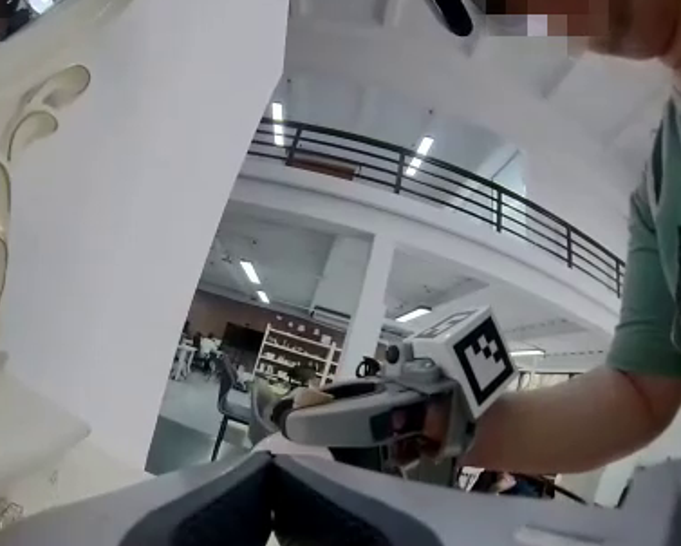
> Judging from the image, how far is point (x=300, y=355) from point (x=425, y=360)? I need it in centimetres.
roughly 608.7 centimetres
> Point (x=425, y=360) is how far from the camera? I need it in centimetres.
Around 22.7 centimetres.
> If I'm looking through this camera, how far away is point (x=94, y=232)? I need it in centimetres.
The depth is 26.1 centimetres.
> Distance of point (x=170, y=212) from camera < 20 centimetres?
No
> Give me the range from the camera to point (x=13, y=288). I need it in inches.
Depth: 5.7 inches.
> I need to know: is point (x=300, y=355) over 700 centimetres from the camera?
No
